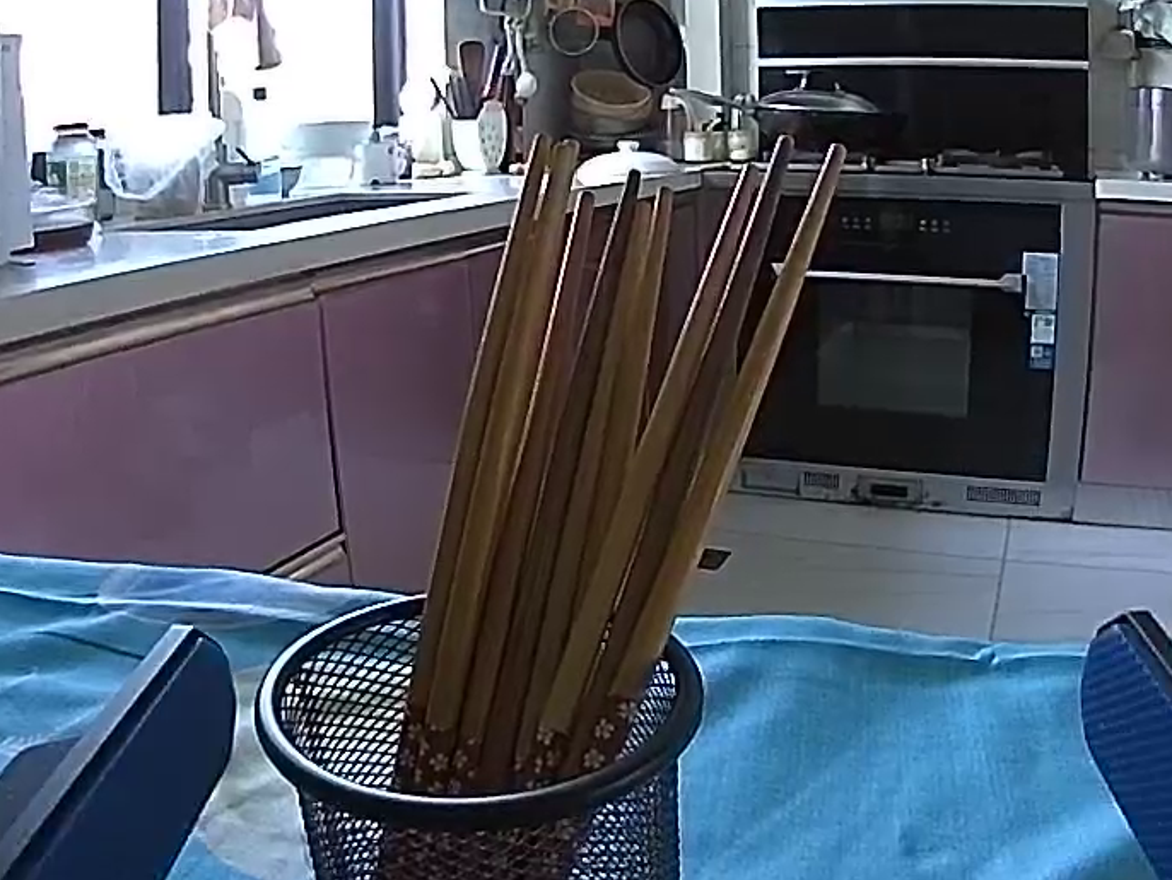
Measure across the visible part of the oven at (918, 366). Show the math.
Physical span ≈ 77.4 cm
Edge pixels: (906, 505), (936, 173)
Apparent span = √((936 - 906)² + (505 - 173)²) = 333 px
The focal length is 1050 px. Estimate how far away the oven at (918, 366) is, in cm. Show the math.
Distance = focal length · physical span / apparent span = 1050 · 77.4 / 333 = 244.1 cm
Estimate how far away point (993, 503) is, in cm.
233.6
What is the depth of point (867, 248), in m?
2.325
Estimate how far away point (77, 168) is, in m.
1.440
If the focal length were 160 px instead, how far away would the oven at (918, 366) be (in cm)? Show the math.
Distance = focal length · physical span / apparent span = 160 · 77.4 / 333 = 37.2 cm
